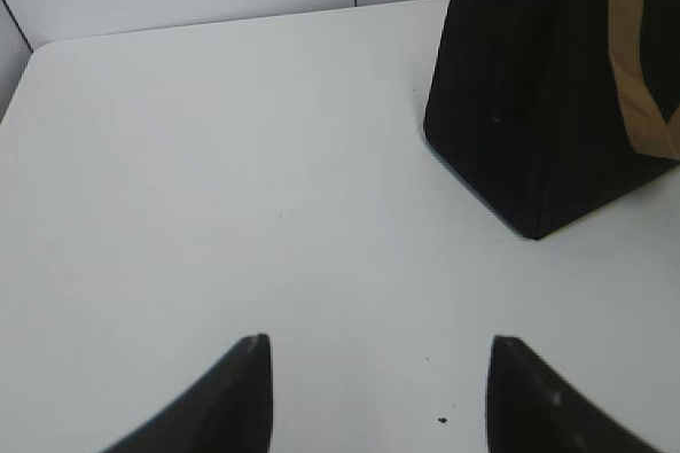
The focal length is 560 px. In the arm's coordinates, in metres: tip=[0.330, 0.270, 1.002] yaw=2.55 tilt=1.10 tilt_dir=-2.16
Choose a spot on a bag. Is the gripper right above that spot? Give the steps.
Bag: pixel (550, 96)
Spot straight below the gripper: below the image
Offset right in the image ≈ 0.107 m
Offset up in the image ≈ 0.236 m
Image right, in the arm's axes = (cos(yaw), sin(yaw)) = (cos(2.55), sin(2.55)) = (-0.830, 0.558)
Image up, in the arm's axes = (-sin(yaw), cos(yaw)) = (-0.558, -0.830)
Move = offset right * image right + offset up * image up = 0.107 * (-0.830, 0.558) + 0.236 * (-0.558, -0.830) = (-0.220, -0.136) m
New position = tip + move = (0.330, 0.270) + (-0.220, -0.136) = (0.110, 0.134) m
Distance to move = sqrt((-0.220)^2 + (-0.136)^2) = 0.259 m
Lined up (within 0.02 m)? 0.259 >= 0.02, so no
